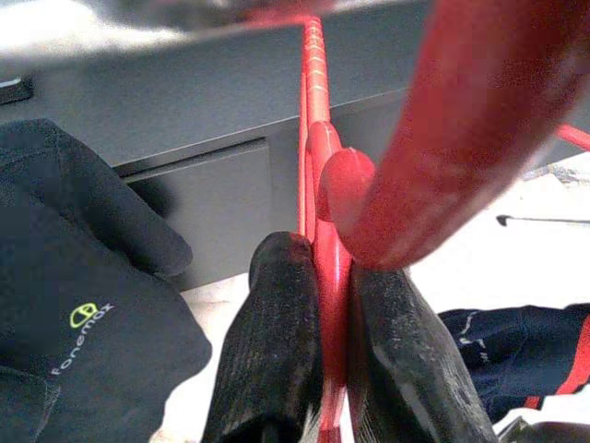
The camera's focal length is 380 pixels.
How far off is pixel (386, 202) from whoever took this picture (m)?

0.068m

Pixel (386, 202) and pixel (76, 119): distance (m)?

0.361m

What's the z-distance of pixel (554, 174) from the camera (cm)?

100.6cm

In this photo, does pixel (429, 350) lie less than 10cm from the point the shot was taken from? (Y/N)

Y

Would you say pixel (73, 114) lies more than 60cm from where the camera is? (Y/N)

N

